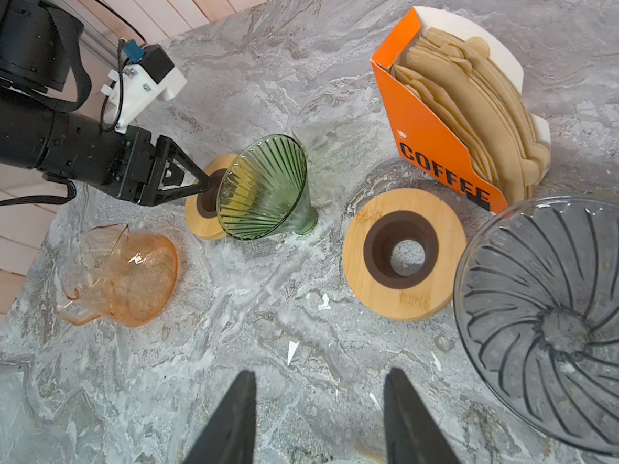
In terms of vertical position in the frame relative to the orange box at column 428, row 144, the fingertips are further down.
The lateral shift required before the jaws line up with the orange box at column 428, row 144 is 8.9 cm to the right.
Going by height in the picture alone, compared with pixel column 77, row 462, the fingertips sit higher.
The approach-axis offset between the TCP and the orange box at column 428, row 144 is 19.7 cm.
